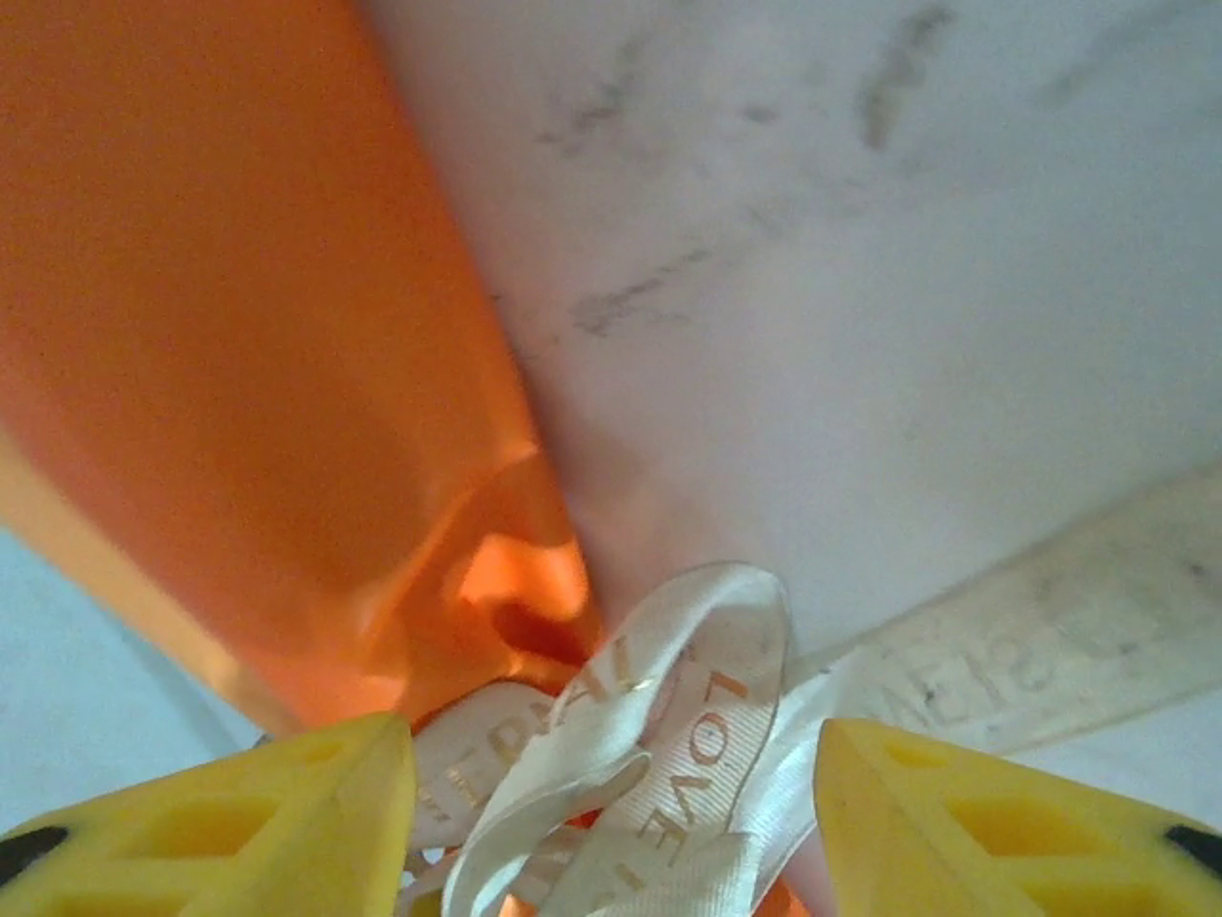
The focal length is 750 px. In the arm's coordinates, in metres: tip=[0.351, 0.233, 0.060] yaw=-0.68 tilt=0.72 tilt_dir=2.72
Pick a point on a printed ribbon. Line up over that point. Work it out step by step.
Printed ribbon: at (678, 717)
Spot straight below the gripper: (801, 564)
Error right in the image ≈ -0.014 m
Error up in the image ≈ -0.040 m
Image right, in the arm's axes = (cos(yaw), sin(yaw)) = (cos(-0.68), sin(-0.68)) = (0.778, -0.629)
Image up, in the arm's axes = (-sin(yaw), cos(yaw)) = (0.629, 0.778)
Move = error right * image right + error up * image up = -0.014 * (0.778, -0.629) + (-0.040) * (0.629, 0.778) = (-0.036, -0.022) m
Target = tip + move = (0.351, 0.233) + (-0.036, -0.022) = (0.315, 0.211) m
Length of the move = sqrt((-0.036)^2 + (-0.022)^2) = 0.042 m
Lined up already (within 0.02 m)? 0.042 >= 0.02, so no
